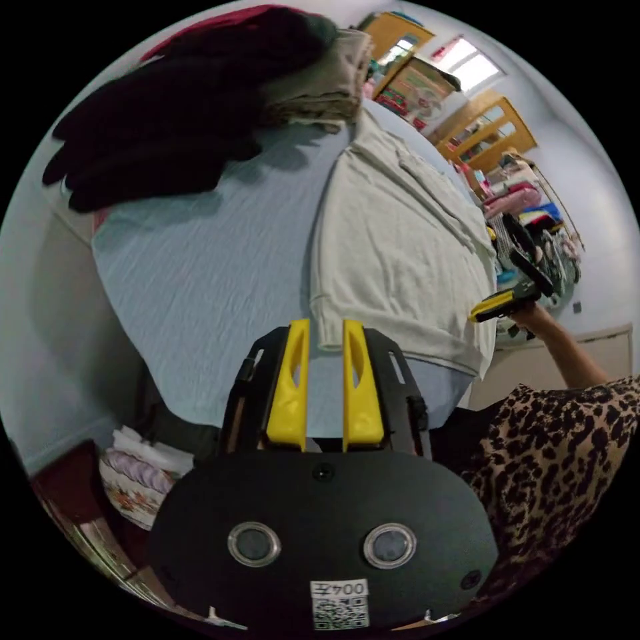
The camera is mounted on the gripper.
depth to the surface at (195, 373)	16.9 centimeters
the surface at (428, 375) range from camera	29.6 centimeters
the surface at (327, 384) or the surface at (442, 195) in front	the surface at (327, 384)
the surface at (245, 189)/the surface at (465, 214) farther from lens	the surface at (465, 214)
